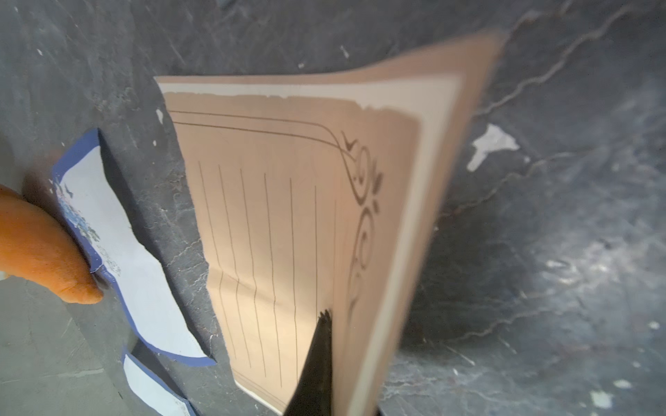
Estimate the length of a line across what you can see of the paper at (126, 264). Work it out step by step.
True span ≈ 17.3 cm
Edges: (69, 149), (174, 359)
Apparent span = √((174 - 69)² + (359 - 149)²) = 235 px
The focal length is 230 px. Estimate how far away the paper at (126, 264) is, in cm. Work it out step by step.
Depth = focal length · true span / apparent span = 230 · 17.3 / 235 = 16.9 cm
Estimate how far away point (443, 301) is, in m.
0.074
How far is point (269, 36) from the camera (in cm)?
7.2
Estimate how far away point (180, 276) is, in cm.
15.1
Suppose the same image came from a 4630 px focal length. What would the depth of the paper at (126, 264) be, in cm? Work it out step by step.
Depth = focal length · true span / apparent span = 4630 · 17.3 / 235 = 340.8 cm
